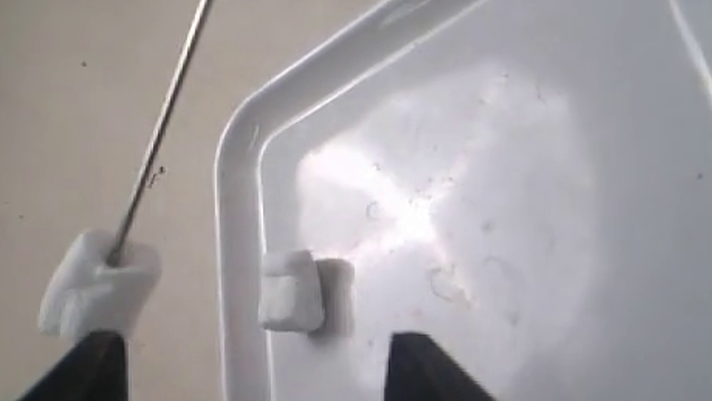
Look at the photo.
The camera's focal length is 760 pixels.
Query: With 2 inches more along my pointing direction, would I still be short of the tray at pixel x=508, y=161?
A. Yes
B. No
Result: A. Yes
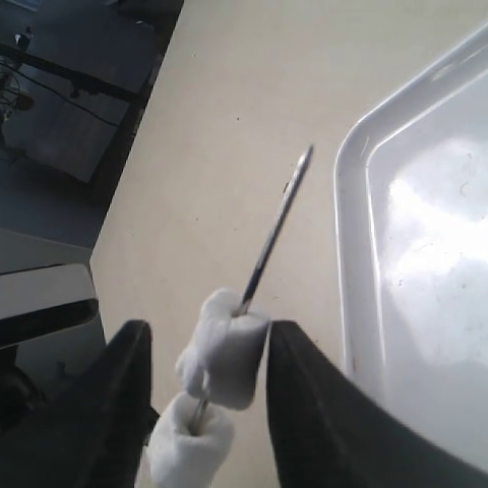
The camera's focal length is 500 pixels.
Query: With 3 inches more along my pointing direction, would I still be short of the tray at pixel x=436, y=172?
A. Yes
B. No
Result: A. Yes
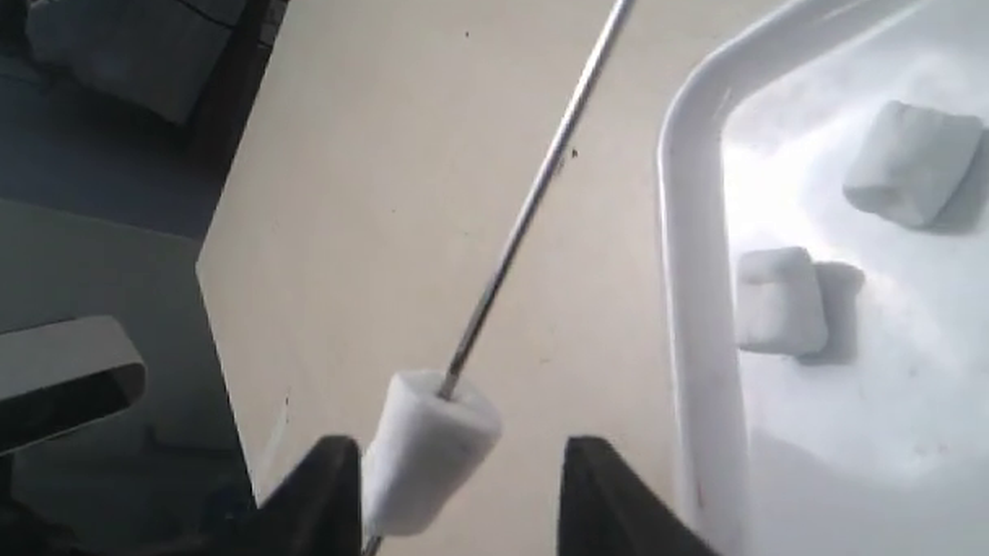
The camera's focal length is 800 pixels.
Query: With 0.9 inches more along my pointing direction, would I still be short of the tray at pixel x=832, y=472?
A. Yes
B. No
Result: A. Yes
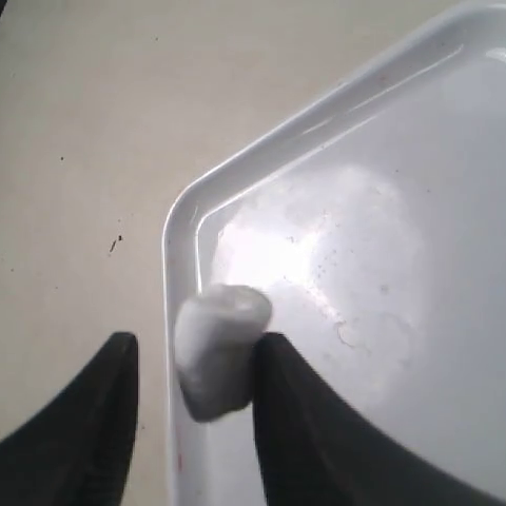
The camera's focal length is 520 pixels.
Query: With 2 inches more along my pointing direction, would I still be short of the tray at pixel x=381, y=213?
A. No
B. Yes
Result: B. Yes
